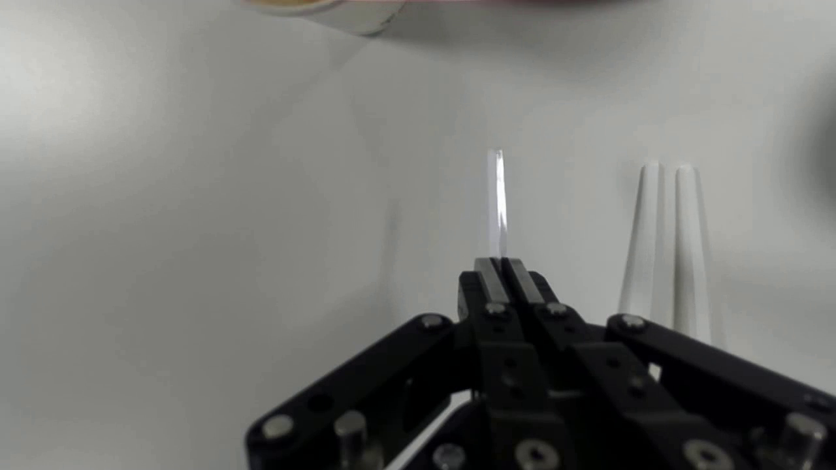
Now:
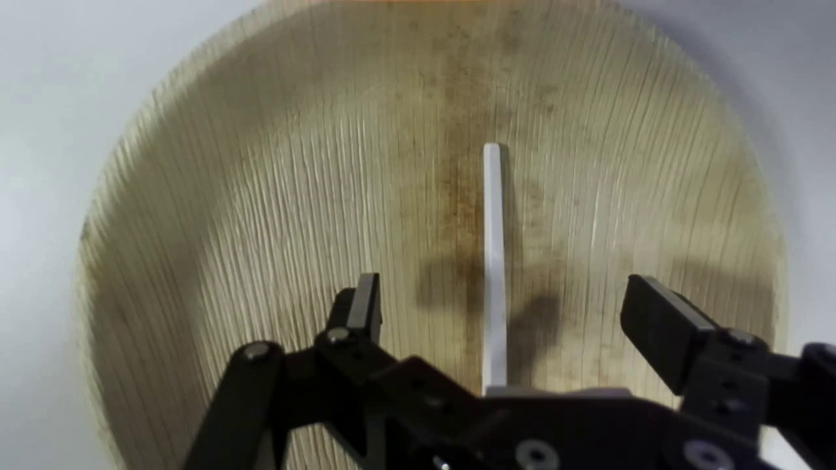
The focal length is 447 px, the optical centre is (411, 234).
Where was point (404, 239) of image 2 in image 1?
out of view
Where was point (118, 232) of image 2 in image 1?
out of view
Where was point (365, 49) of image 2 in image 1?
out of view
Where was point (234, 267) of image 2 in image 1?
out of view
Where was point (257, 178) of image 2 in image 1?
out of view
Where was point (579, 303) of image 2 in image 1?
out of view
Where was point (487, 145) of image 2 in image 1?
out of view
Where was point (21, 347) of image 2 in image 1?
out of view
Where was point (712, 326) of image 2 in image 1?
on the gripper
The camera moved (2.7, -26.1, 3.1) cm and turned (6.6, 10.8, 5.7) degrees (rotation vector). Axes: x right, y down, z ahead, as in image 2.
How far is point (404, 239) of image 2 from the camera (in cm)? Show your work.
In image 1: out of view, so can't triangulate
Estimated depth: about 17.5 cm
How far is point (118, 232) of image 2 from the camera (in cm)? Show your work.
In image 1: out of view, so can't triangulate
Estimated depth: about 14.7 cm
